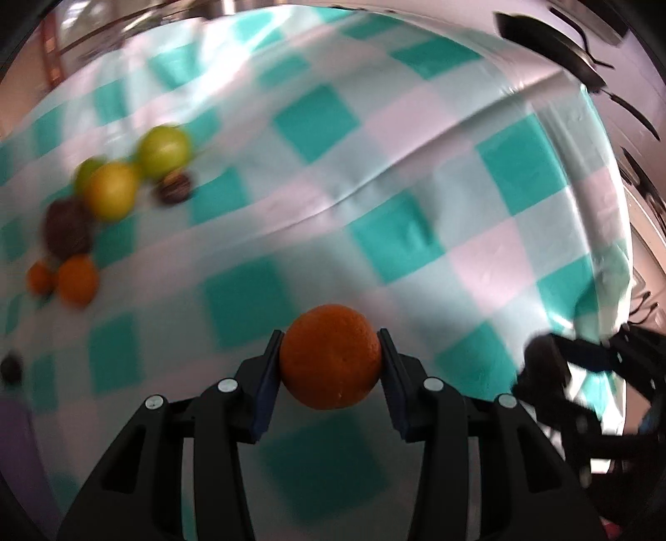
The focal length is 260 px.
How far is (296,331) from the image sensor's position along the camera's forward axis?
0.100 meters

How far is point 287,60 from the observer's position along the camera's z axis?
18.2 cm

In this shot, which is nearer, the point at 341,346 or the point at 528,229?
the point at 341,346

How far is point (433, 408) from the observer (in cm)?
6.7

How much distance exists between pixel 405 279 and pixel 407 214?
1.72 inches

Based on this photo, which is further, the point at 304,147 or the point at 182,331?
the point at 304,147

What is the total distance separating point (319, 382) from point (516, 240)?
0.157 metres

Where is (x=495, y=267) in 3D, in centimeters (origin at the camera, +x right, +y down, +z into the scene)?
(10.0, -0.5, 13.4)

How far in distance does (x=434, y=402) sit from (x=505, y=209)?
156 mm

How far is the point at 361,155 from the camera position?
0.539 ft

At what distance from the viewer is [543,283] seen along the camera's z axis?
13.1cm

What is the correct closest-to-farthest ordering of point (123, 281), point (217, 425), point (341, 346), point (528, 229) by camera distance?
point (217, 425) → point (341, 346) → point (123, 281) → point (528, 229)

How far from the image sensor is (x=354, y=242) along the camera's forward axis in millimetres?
134

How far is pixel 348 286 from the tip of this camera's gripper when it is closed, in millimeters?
31

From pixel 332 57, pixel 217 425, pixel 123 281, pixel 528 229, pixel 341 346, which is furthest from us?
pixel 332 57

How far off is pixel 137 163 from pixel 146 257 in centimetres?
9.6

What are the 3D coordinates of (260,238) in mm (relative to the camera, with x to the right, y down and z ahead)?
(-38, -19, 132)

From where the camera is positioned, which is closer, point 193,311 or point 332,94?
point 193,311

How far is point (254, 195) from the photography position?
0.479 feet

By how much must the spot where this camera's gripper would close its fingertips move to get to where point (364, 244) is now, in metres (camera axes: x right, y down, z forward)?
(0.018, -0.051, 0.004)

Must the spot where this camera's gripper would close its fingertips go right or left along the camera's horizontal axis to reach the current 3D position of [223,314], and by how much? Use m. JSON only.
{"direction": "left", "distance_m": 0.051}

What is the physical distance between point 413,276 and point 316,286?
0.165 ft

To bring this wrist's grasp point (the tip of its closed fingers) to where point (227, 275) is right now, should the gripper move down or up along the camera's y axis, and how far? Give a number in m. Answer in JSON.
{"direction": "up", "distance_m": 0.035}

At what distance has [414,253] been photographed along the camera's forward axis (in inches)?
5.28

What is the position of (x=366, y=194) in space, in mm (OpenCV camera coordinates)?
(21, -49, 150)

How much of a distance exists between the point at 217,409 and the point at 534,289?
0.183 m

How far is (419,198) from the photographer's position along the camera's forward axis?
0.151 metres
